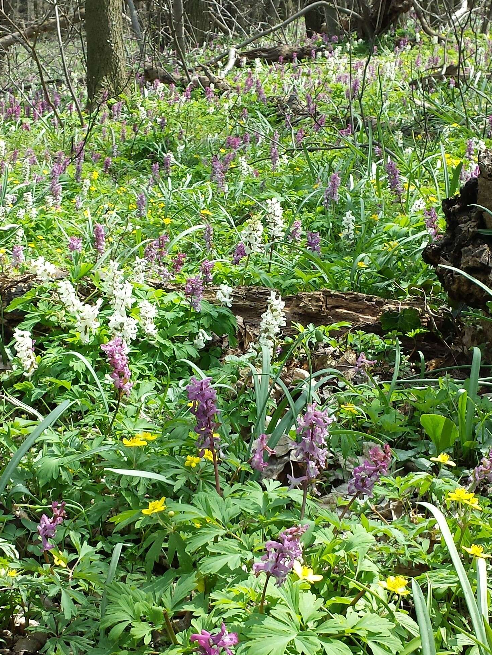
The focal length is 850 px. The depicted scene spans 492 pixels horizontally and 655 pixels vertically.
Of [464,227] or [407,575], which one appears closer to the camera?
[407,575]

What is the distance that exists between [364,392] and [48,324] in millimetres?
1516

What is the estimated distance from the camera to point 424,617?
186 centimetres

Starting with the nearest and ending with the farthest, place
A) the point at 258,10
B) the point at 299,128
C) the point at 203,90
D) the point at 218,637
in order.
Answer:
the point at 218,637, the point at 299,128, the point at 203,90, the point at 258,10

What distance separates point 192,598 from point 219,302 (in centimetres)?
198

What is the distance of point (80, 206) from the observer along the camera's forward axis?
5.77 metres

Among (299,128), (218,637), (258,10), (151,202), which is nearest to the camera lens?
(218,637)

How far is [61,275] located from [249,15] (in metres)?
13.0

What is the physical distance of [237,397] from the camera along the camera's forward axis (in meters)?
3.37

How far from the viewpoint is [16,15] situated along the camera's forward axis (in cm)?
1345

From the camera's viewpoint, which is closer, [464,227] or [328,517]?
[328,517]

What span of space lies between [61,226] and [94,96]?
4.79 meters

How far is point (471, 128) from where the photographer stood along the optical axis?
6382 mm

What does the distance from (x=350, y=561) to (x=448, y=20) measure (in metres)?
7.17

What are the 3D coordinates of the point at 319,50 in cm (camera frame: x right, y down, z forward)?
(101, -377, 1174)

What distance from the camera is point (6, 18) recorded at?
8.49 metres

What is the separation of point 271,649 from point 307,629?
133 millimetres

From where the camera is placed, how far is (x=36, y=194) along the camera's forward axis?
600cm

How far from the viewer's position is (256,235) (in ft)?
14.7

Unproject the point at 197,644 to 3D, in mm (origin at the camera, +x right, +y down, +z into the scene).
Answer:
(-109, 713, 1885)

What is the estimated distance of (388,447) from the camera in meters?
2.68

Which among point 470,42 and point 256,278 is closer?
point 256,278

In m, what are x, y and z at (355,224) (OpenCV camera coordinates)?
(0.63, -0.58, 4.88)
